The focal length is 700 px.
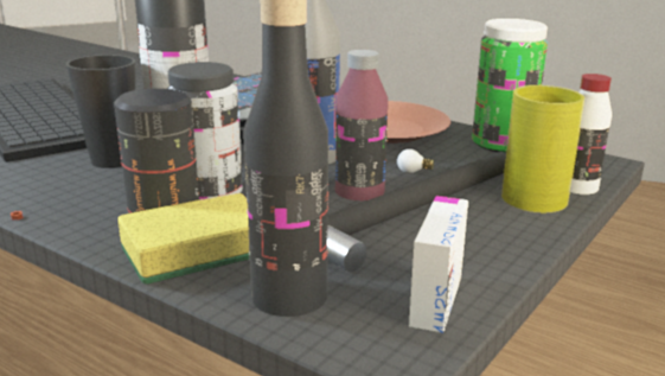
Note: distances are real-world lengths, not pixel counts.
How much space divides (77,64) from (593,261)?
6.415ft

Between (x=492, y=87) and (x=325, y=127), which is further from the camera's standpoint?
(x=492, y=87)

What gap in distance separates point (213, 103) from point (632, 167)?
49.6 cm

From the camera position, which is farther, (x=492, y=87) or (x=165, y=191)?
(x=492, y=87)

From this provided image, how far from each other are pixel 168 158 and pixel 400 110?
1.435 ft

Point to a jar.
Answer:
[504,72]

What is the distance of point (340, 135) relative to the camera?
713 mm

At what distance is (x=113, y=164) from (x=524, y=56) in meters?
0.485

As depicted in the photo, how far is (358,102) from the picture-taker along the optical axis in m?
0.690

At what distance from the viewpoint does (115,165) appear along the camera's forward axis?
80.5 cm

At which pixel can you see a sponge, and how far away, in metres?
(186, 237), 0.582 metres

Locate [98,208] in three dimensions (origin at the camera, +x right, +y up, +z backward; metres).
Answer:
(-0.231, -0.020, -0.709)

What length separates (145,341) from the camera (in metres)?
1.913

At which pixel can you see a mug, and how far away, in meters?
(542, 147), 0.680 meters

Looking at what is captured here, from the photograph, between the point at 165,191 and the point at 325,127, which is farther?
the point at 165,191

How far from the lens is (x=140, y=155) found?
0.623m

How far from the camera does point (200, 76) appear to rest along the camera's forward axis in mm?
663

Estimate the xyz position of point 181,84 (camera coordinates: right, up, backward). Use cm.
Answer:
(-14.0, 9.6, -66.7)

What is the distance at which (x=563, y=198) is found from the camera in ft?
2.323

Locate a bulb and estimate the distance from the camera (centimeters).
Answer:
(413, 161), 78.5 centimeters

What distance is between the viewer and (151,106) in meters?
0.609
